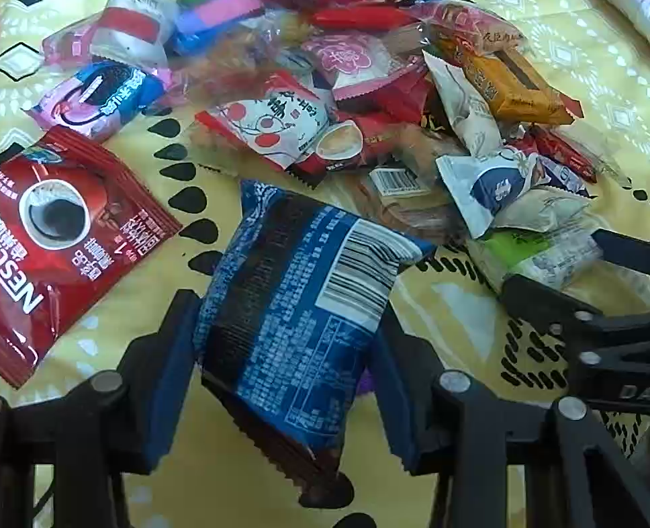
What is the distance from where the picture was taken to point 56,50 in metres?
0.189

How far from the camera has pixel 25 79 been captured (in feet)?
0.623

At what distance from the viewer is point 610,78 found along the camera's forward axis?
0.338 m

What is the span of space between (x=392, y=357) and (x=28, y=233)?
14.5 centimetres

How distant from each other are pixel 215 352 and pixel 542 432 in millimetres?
79

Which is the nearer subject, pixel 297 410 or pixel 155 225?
pixel 297 410

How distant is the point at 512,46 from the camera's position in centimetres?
23.8

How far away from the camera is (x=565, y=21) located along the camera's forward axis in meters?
0.372

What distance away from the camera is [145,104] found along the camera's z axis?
0.645 ft

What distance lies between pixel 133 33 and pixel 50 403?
0.659 feet

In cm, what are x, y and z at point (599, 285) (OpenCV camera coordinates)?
(16.1, 1.8, 20.3)

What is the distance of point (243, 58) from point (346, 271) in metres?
0.150

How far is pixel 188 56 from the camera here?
20.0cm

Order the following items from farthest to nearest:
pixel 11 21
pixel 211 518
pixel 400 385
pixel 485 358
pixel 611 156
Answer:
pixel 611 156
pixel 11 21
pixel 485 358
pixel 211 518
pixel 400 385

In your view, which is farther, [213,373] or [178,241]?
[178,241]

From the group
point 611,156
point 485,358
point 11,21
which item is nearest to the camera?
point 485,358

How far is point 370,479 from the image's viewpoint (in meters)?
0.133

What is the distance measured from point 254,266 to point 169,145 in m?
0.127

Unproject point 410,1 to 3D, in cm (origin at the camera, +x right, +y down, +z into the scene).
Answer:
(6.6, -17.9, 24.2)

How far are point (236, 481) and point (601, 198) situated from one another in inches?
11.39

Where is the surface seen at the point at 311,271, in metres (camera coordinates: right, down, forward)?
(-0.003, 0.002, 0.100)

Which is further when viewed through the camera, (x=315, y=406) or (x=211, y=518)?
(x=211, y=518)

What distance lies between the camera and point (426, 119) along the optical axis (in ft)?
0.725
